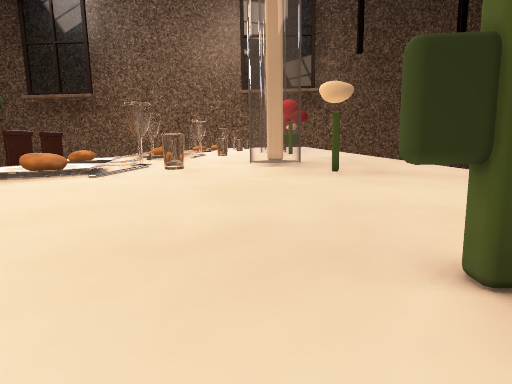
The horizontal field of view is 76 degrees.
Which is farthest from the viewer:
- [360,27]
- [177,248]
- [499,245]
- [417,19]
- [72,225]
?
[417,19]

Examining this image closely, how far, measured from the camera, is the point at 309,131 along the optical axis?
665.9 cm

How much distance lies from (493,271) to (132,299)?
0.17 m

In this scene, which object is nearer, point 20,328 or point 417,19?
point 20,328

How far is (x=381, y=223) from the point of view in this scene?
28.7 cm

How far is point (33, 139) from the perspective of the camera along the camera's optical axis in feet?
22.82

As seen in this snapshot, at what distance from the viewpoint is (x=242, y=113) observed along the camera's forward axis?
666.9 cm

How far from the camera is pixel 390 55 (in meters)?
6.37

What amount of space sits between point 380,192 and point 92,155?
46.52 inches

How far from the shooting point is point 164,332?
0.13 m

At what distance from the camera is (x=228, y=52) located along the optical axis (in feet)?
21.34

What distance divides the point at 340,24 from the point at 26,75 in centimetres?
621.6

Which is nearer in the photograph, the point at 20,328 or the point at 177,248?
the point at 20,328

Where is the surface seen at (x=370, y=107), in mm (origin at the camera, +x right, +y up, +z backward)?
(2287, 1688, -6533)

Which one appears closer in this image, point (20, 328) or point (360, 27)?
point (20, 328)

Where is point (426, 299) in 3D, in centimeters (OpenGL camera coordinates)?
(7.8, -4.9, -14.9)

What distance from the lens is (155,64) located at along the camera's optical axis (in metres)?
6.61

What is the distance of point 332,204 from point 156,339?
0.942ft

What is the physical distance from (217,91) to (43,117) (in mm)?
3725

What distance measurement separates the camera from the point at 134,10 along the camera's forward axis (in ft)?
21.22

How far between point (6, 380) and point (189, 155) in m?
1.97

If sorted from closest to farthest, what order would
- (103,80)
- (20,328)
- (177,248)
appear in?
(20,328)
(177,248)
(103,80)

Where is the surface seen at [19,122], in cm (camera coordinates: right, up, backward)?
(-500.0, 146.9, -691.5)
